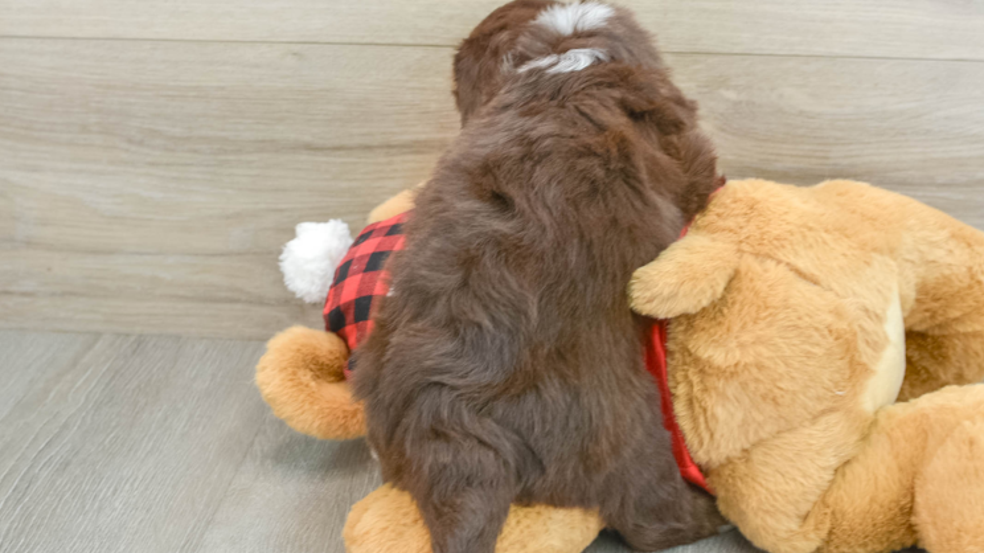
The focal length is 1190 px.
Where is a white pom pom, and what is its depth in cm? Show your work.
Location: (314, 257)
Edges: (295, 294), (333, 220)
Size in pixels = sqrt((333 - 295)**2 + (294 - 220)**2) = 83 px
Actual size ~ 4.3 cm
Depth = focal length * actual size / size in pixels = 1190 * 4.3 / 83 = 61.7 cm
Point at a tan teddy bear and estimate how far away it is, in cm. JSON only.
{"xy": [820, 418], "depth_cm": 49.7}
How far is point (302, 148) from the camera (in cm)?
64.0
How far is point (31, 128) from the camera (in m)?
0.647
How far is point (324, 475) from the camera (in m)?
0.583
